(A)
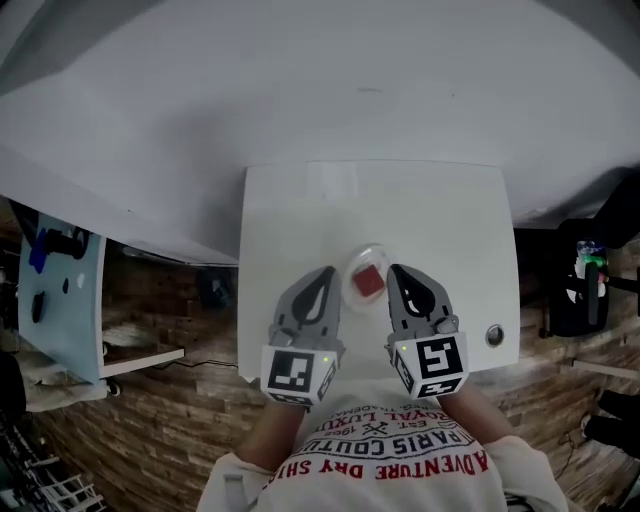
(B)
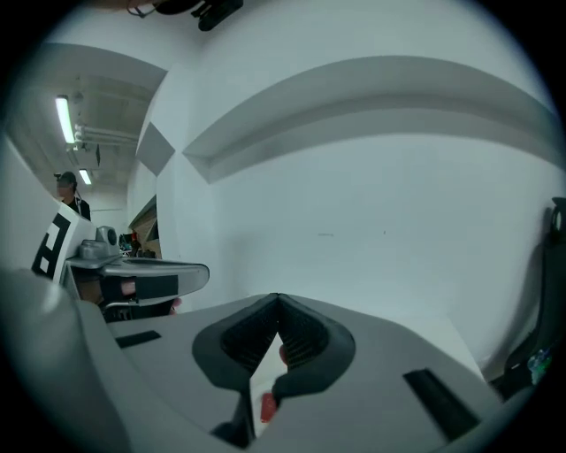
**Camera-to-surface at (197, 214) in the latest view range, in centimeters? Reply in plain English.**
About 61.0 centimetres from the camera.

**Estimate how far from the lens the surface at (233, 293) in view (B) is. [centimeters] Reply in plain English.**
Estimated at 62.6 centimetres.

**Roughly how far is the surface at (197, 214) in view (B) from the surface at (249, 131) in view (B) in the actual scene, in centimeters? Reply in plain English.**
It's about 46.5 centimetres.

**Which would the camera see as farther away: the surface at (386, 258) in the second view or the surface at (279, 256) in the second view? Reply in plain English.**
The surface at (279, 256) in the second view sits farther back.

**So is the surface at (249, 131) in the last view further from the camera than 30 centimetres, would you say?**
yep

